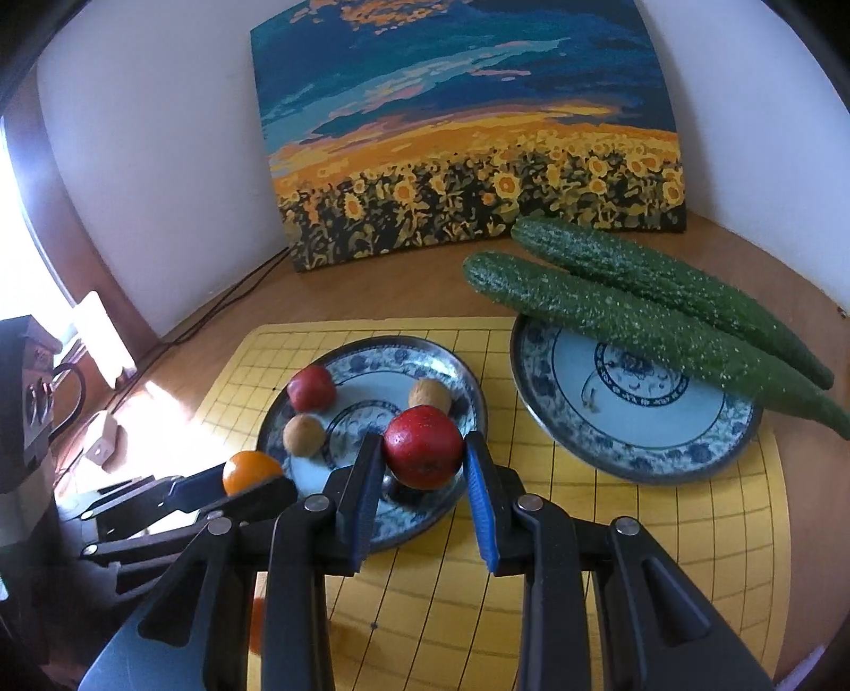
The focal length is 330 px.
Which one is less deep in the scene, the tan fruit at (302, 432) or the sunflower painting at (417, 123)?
It's the tan fruit.

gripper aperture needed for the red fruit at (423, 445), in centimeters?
Around 2.8 cm across.

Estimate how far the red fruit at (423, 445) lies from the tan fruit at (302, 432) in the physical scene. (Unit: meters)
About 0.101 m, straight-line.

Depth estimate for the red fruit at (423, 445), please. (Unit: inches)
The depth is 4.2 in.

